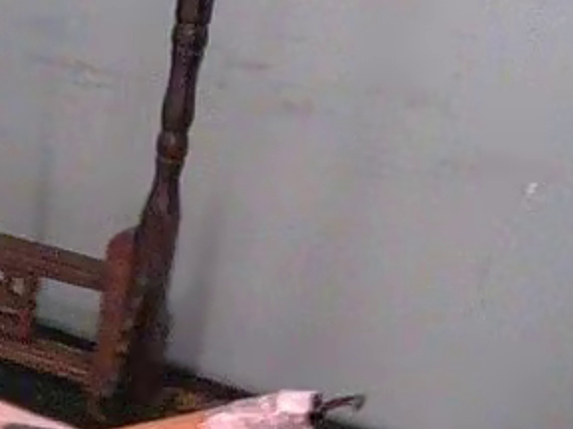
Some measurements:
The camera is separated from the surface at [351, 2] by 0.387 m.
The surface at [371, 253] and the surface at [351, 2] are 0.125 m apart.
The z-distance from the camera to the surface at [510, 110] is 0.383 m.
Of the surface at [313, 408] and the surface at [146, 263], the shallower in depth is the surface at [313, 408].
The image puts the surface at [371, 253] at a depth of 0.420 m.
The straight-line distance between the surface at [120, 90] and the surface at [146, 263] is 0.149 m.
